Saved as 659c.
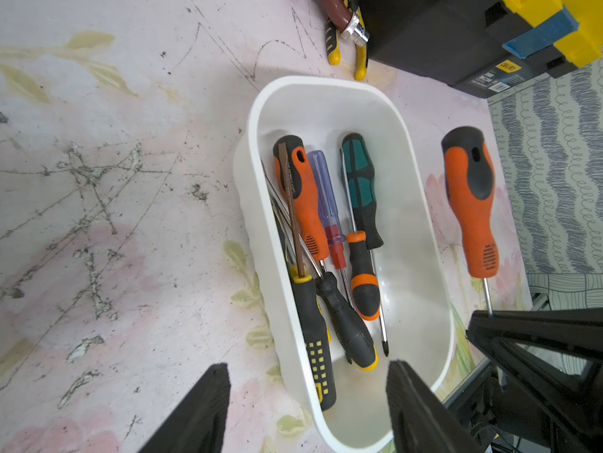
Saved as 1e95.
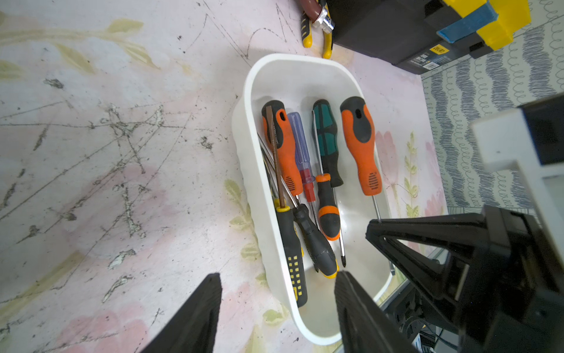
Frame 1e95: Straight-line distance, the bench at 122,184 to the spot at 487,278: 263 millimetres.
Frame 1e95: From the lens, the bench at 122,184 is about 159 millimetres away.
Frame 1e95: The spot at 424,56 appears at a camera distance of 408 millimetres.
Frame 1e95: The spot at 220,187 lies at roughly 201 millimetres from the camera.
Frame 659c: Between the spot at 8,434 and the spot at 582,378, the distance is 314 millimetres.
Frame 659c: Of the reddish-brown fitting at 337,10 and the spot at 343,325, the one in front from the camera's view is the spot at 343,325.
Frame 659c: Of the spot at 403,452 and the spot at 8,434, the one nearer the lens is the spot at 403,452.
